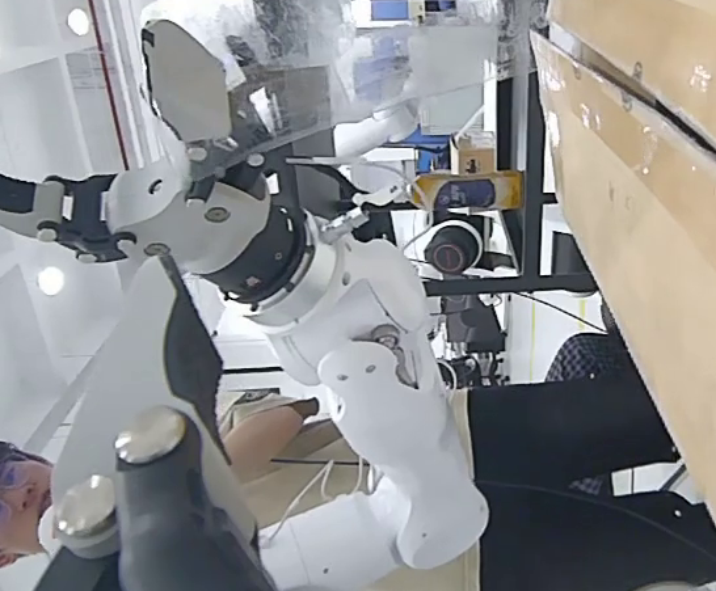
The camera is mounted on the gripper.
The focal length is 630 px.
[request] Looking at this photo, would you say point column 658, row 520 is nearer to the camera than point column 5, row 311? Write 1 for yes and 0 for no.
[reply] 1
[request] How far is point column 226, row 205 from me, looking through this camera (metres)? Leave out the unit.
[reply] 0.338
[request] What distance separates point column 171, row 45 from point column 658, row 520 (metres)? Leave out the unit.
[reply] 0.801
